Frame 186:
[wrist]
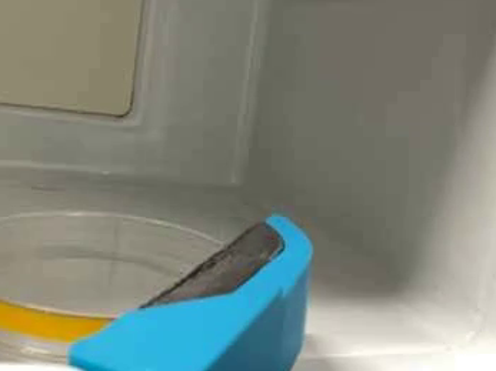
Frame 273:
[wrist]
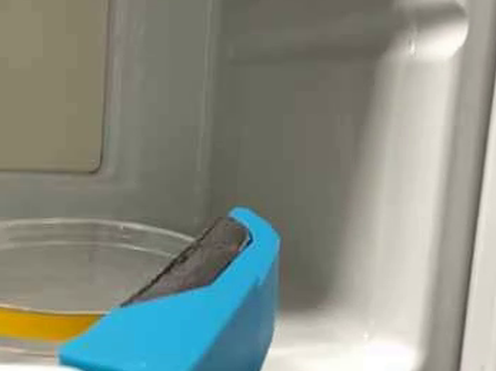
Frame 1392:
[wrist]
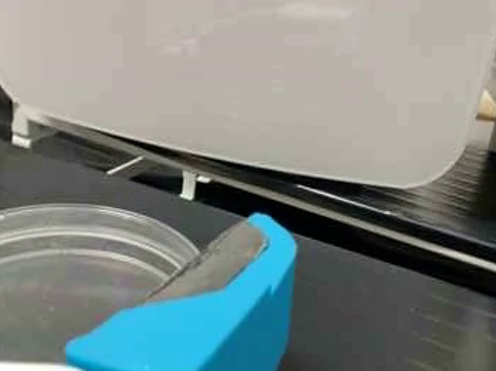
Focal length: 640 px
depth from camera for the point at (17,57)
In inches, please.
Around 13.8 inches.
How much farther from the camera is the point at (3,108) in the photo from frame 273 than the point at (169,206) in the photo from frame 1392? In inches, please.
5.4 inches.
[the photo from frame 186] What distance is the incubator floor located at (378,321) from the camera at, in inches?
Around 8.5 inches.
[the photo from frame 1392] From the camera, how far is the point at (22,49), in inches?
Around 13.7 inches.
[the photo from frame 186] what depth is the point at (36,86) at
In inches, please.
Around 14.3 inches.
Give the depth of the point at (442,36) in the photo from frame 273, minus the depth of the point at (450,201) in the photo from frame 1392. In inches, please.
-3.9 inches.
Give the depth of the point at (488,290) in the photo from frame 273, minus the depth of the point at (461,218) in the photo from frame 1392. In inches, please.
-4.6 inches.
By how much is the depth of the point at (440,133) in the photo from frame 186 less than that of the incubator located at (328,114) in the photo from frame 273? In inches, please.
3.3 inches.
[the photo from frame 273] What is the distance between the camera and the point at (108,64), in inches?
Around 17.5 inches.
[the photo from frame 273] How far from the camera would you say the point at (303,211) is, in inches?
Around 13.7 inches.
